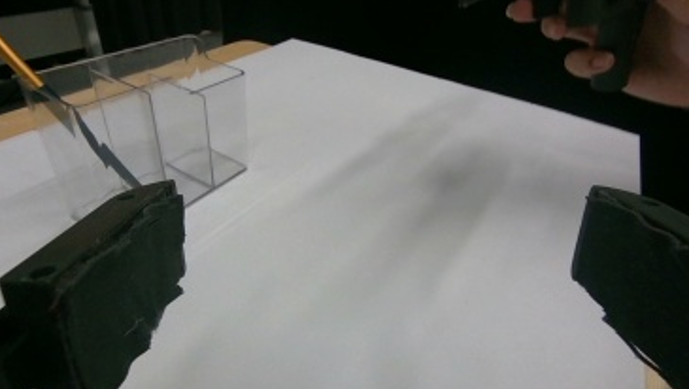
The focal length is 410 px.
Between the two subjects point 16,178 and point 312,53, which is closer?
point 16,178

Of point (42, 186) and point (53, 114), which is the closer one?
point (53, 114)

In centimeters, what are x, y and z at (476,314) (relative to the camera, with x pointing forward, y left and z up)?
(25.5, -8.1, -7.4)

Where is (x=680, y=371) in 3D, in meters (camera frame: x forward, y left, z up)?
(0.068, -0.055, -0.029)

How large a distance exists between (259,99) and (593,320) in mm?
382

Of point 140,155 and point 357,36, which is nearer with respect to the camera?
point 140,155

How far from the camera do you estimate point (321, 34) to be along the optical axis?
1.382 meters

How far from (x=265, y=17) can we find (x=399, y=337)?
4.801ft

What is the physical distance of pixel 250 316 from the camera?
23.8 centimetres

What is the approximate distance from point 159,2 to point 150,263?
2.623 m

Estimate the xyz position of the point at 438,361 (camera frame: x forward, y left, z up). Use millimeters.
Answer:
(226, -52, -91)

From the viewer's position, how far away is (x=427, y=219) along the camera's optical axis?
324mm

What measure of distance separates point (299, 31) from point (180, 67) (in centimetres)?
123.4

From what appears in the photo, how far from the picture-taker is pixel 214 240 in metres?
0.283

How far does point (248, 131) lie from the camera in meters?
0.408

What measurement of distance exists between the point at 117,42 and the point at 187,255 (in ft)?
7.681

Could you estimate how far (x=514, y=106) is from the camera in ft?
1.714

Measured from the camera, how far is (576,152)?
0.438m

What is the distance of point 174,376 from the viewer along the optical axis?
205mm

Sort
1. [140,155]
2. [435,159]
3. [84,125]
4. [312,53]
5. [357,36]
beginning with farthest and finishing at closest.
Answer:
[357,36] → [312,53] → [435,159] → [140,155] → [84,125]

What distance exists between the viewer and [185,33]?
248.0 cm

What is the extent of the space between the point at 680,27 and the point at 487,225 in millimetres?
182

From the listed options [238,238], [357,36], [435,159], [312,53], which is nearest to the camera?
[238,238]
